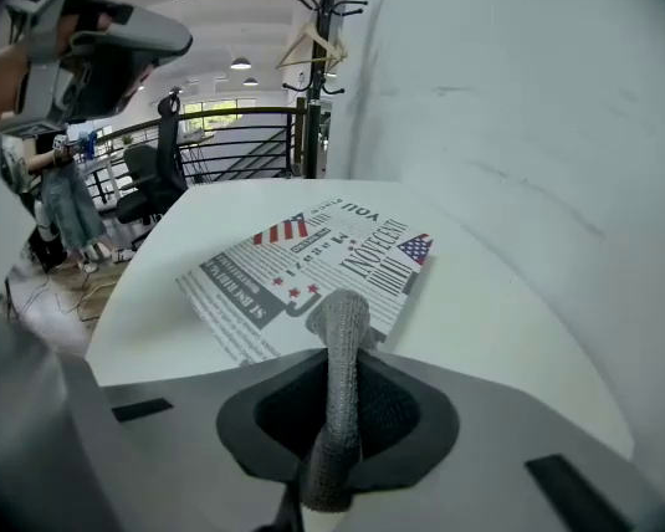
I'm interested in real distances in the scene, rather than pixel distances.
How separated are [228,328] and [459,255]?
1.066ft

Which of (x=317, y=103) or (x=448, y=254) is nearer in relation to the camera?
(x=448, y=254)

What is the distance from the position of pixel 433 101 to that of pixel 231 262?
22.75 inches

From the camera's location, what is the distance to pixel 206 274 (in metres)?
0.155

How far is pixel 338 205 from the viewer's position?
28.4 centimetres

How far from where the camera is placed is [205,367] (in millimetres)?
121

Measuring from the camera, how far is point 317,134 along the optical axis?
2.282ft

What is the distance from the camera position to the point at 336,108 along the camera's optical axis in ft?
3.136

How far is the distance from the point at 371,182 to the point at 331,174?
0.763 m

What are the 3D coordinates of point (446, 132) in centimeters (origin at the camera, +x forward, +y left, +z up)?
(34.4, -26.9, 31.7)

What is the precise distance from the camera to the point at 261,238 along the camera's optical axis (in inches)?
8.01

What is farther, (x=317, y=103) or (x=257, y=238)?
(x=317, y=103)

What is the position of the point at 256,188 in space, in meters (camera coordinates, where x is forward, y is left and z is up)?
(0.401, 0.176, 0.177)

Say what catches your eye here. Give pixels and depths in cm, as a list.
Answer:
- grey knitted cloth (338,405): 8.0 cm
- book (305,261): 18.0 cm

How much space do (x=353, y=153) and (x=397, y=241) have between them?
2.638 ft

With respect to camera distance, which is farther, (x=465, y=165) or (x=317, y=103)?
(x=317, y=103)

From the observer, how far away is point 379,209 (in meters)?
0.370

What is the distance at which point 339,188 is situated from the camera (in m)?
0.446
